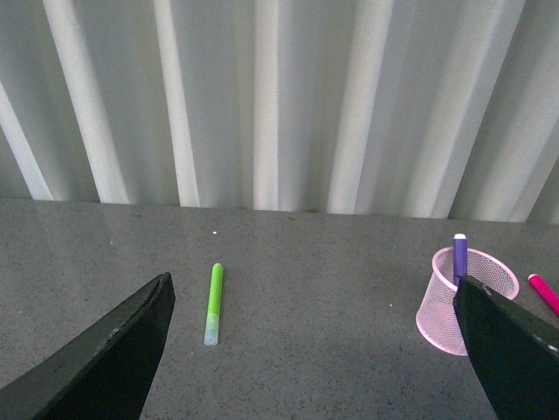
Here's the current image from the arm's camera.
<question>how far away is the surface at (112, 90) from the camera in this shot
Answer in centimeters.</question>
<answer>The depth is 56.4 cm.</answer>
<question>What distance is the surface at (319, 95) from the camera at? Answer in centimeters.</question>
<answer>58.6 cm or so.</answer>
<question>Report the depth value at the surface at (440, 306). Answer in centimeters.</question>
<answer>Approximately 39.6 cm.</answer>
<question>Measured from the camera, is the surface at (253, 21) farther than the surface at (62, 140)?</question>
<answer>no</answer>
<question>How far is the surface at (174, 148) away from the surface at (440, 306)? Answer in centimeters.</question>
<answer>About 48.4 cm.</answer>
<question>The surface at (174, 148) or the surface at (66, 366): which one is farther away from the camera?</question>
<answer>Farther: the surface at (174, 148)</answer>
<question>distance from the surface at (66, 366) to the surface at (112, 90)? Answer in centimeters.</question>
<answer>Close to 59.8 cm.</answer>
